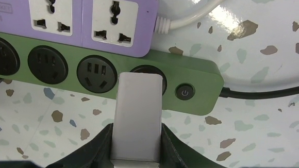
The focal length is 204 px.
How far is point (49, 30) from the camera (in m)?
0.162
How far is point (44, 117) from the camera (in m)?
0.252
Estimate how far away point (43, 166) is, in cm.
30.5
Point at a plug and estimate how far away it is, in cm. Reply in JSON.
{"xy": [138, 108], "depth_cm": 13.3}
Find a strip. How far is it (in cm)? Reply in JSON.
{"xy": [203, 85], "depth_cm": 17.6}
